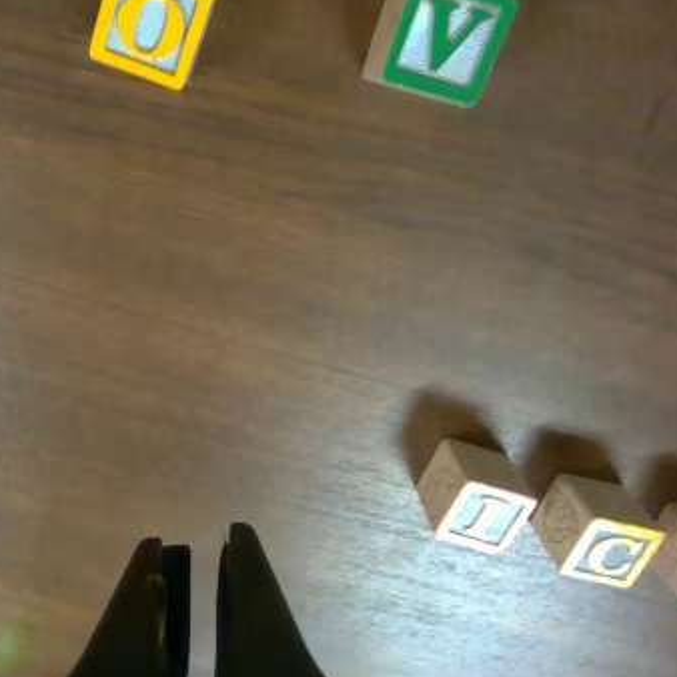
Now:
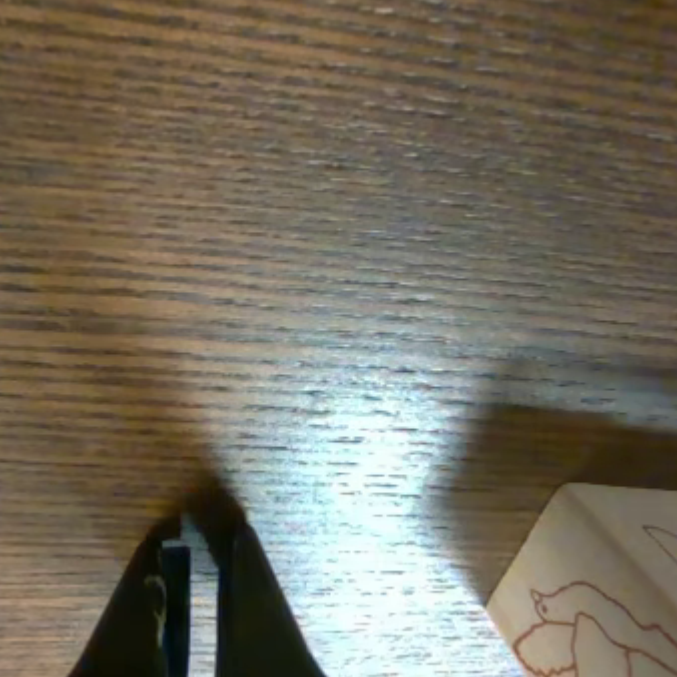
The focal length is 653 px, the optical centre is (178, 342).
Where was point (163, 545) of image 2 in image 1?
on the gripper
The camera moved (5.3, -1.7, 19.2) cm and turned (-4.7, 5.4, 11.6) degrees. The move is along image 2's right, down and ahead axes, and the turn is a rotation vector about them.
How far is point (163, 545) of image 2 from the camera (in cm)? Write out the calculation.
Match in image 1: it moves with the camera, so can't triangulate
Depth ≈ 9.0 cm
